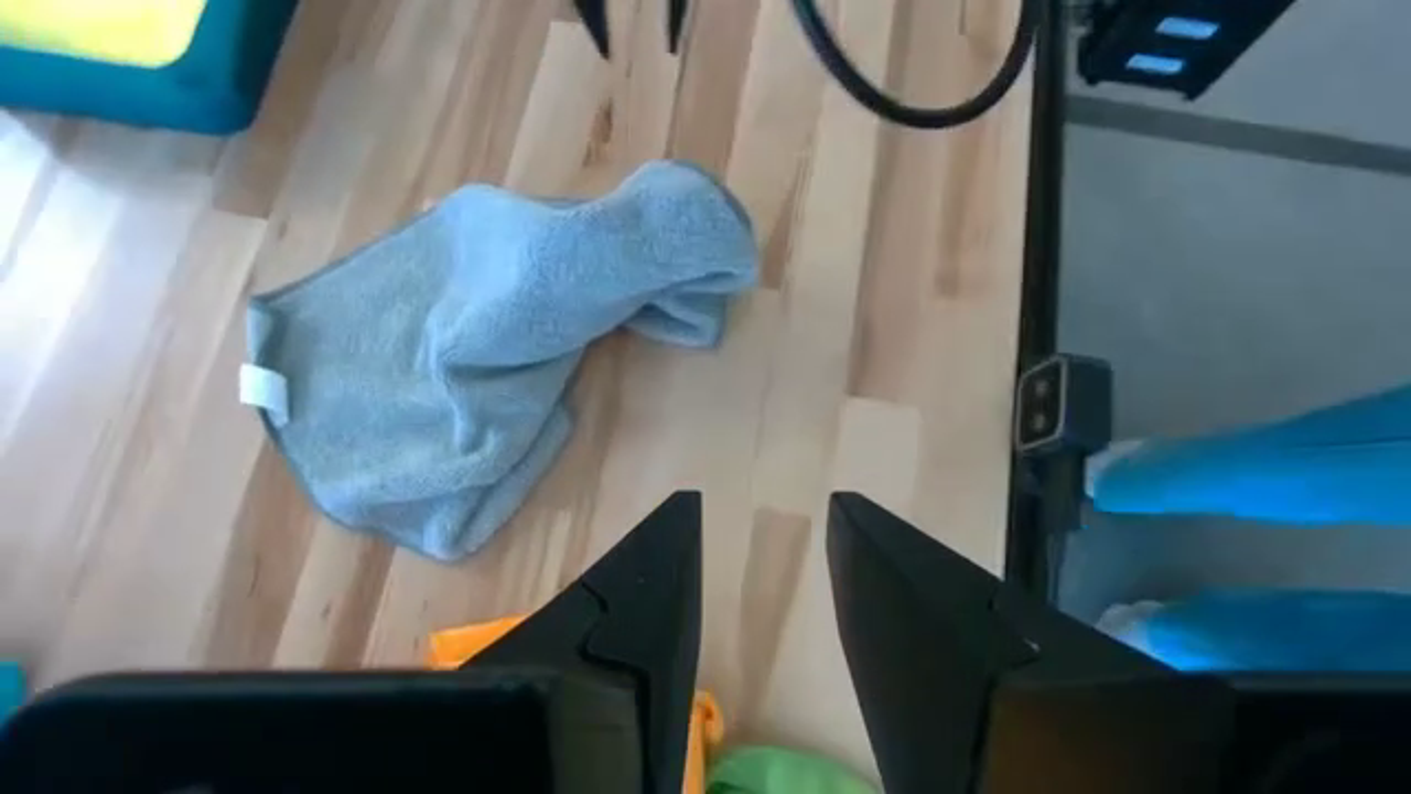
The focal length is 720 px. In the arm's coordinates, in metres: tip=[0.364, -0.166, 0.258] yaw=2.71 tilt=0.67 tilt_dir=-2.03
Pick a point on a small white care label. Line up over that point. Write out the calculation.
Small white care label: pixel (261, 382)
Spot straight below the gripper: (724, 606)
Gap right in the image ≈ -0.246 m
Gap up in the image ≈ 0.114 m
Image right, in the arm's axes = (cos(yaw), sin(yaw)) = (cos(2.71), sin(2.71)) = (-0.908, 0.418)
Image up, in the arm's axes = (-sin(yaw), cos(yaw)) = (-0.418, -0.908)
Move = gap right × image right + gap up × image up = -0.246 × (-0.908, 0.418) + 0.114 × (-0.418, -0.908) = (0.176, -0.206) m
New position = tip + move = (0.364, -0.166) + (0.176, -0.206) = (0.540, -0.372) m
Length of the move = √(0.176² + (-0.206)²) = 0.271 m
Already lined up (within 0.02 m)? 0.271 ≥ 0.02, so no
